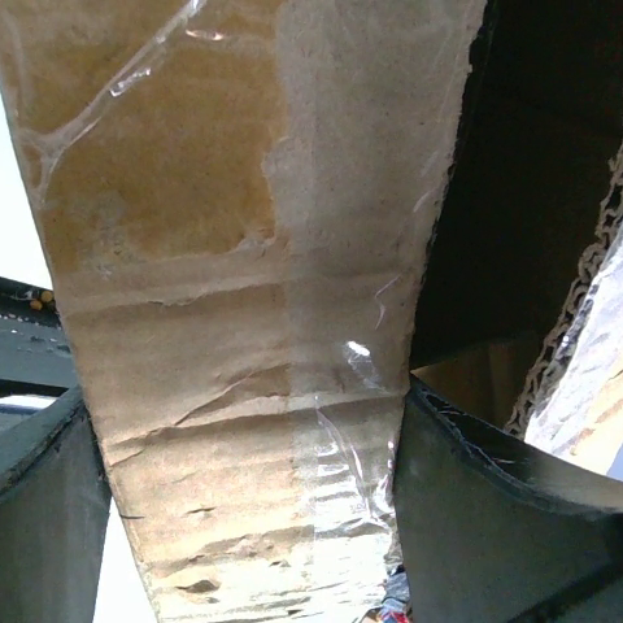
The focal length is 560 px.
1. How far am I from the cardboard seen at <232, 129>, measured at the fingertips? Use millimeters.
83 millimeters
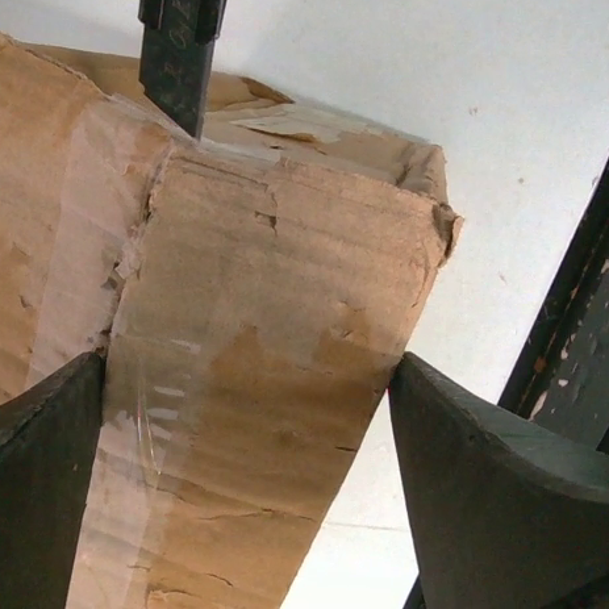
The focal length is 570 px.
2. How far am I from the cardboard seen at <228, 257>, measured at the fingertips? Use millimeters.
36 millimeters
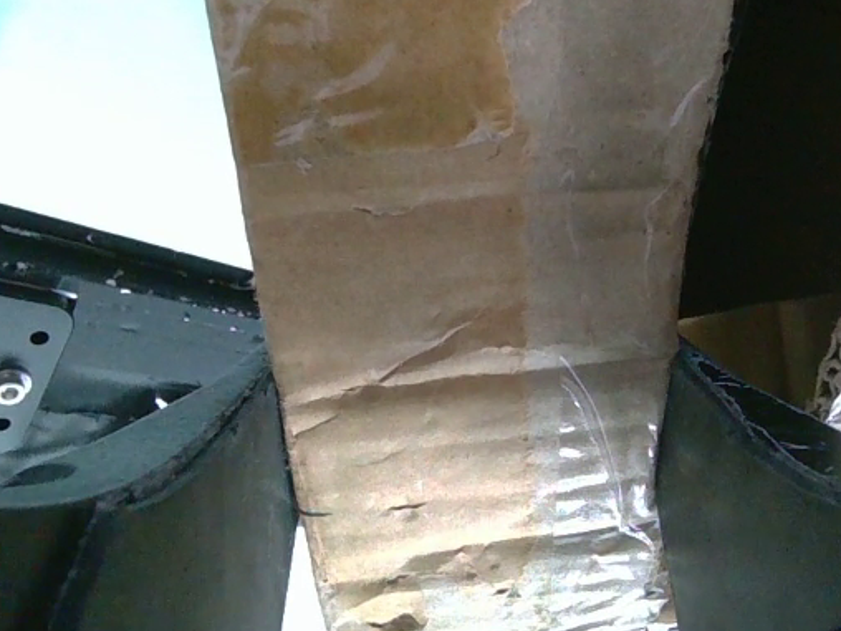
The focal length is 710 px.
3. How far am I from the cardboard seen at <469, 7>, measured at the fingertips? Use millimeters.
80 millimeters
